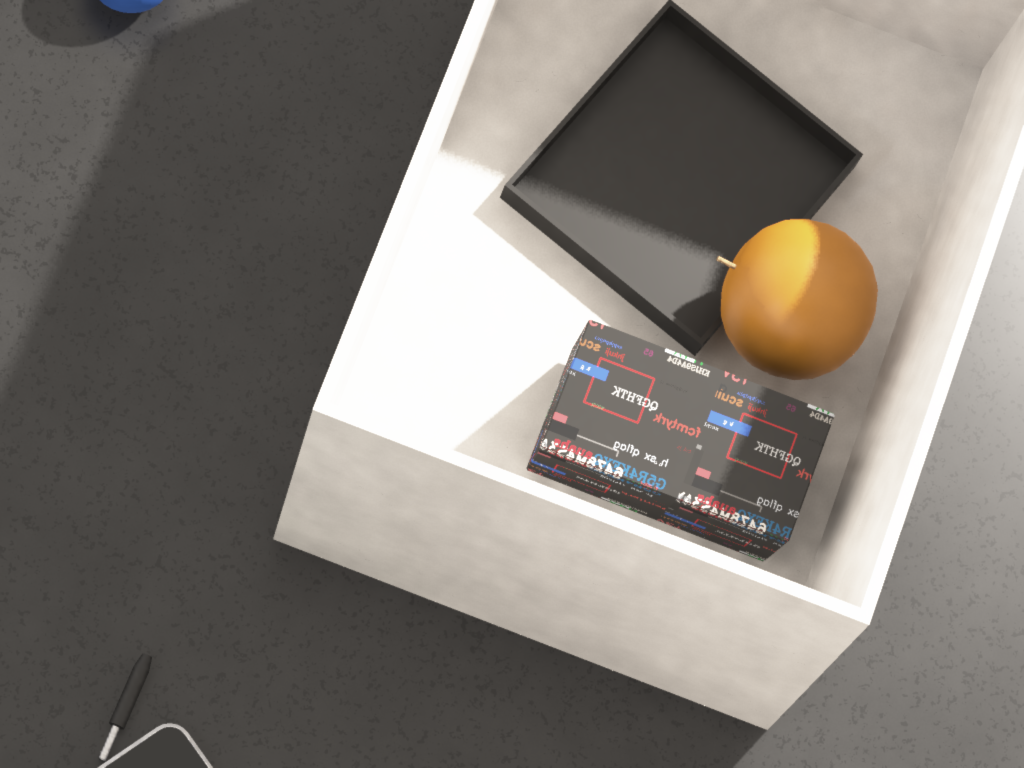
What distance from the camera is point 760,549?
185.7 cm

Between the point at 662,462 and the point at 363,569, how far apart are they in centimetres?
15.8

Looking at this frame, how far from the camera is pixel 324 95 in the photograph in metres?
1.929

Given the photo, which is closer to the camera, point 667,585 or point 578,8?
point 667,585

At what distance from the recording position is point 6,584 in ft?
6.008

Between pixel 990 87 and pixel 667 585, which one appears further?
pixel 990 87

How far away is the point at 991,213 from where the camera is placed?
5.673 ft

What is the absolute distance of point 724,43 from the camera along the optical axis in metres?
1.944

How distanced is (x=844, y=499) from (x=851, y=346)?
75 millimetres

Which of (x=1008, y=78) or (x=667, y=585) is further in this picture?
(x=1008, y=78)

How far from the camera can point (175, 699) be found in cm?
182.6

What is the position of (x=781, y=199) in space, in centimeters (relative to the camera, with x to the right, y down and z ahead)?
(13.8, -9.4, 194.0)

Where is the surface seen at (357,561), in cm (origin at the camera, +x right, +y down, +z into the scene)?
(-7.5, 8.6, 184.1)

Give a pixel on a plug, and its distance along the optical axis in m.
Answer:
(126, 702), 1.814 m

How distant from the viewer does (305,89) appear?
75.92 inches

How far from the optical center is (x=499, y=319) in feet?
6.244

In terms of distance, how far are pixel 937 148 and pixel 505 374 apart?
0.262 m

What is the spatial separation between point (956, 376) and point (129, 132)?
43.7 centimetres
